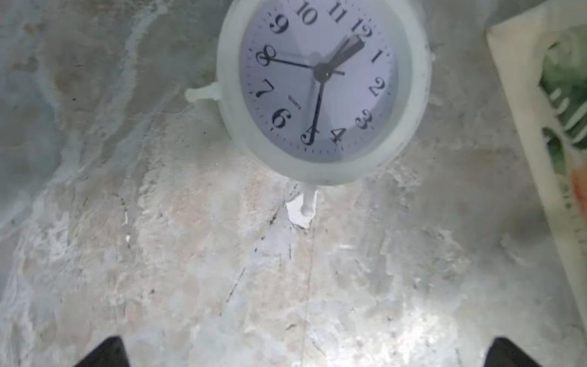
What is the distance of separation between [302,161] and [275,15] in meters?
0.054

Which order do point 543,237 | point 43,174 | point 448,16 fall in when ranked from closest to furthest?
point 43,174
point 448,16
point 543,237

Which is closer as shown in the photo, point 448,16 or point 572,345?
point 448,16

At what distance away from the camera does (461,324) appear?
0.205m

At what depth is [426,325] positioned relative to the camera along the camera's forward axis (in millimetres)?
201

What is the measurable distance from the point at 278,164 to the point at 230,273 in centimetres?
6.3

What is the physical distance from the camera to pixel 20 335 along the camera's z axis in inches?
6.64

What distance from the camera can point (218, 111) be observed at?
0.172 m

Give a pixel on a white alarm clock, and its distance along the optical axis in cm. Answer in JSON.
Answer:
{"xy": [322, 70], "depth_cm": 14.8}

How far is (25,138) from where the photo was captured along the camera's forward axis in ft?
0.523

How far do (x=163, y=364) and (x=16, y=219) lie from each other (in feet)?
0.283

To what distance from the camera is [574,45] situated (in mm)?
158

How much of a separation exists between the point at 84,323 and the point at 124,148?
73 mm

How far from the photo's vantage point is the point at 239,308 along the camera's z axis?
0.183 metres

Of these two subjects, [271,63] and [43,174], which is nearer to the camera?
[271,63]

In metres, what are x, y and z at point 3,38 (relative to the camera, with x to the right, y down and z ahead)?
(-0.121, -0.057, 0.154)

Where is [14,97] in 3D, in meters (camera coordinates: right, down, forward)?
(-0.116, -0.034, 0.157)

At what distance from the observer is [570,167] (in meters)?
0.180
